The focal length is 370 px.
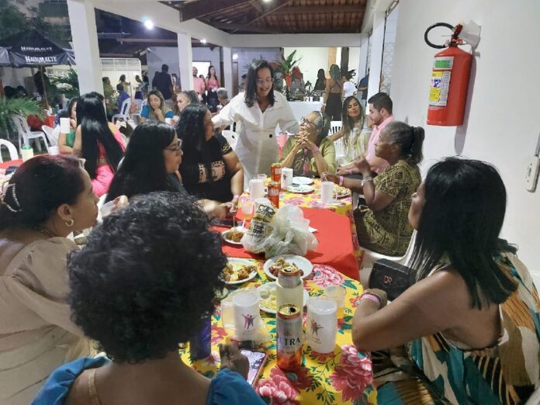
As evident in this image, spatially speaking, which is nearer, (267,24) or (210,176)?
(210,176)

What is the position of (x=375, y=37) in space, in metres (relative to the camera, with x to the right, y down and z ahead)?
(2.01, -3.12, 6.96)

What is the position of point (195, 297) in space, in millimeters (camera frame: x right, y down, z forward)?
(-146, 188, 727)

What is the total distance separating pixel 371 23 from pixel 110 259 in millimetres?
8532

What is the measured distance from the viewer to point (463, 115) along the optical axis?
7.37 ft

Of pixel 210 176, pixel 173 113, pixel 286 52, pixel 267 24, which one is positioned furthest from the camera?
pixel 286 52

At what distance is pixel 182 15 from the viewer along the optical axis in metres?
6.89

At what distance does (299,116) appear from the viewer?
27.9ft

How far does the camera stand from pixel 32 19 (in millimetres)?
10422

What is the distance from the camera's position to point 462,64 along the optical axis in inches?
85.7

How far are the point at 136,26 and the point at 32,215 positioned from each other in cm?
1417

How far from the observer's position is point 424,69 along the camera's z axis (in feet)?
10.3

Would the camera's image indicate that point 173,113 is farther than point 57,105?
No

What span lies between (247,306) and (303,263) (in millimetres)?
561

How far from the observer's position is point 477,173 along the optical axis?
1.08m

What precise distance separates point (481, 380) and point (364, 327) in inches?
14.8

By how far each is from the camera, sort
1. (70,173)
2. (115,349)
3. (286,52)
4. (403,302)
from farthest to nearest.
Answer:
(286,52) > (70,173) > (403,302) > (115,349)

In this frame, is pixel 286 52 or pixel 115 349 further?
pixel 286 52

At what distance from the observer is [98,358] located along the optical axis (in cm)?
83

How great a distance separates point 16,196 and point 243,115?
253 cm

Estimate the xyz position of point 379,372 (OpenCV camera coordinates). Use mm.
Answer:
(406, 631, 1369)

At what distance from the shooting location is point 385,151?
2506mm

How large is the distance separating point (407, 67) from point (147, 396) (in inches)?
162
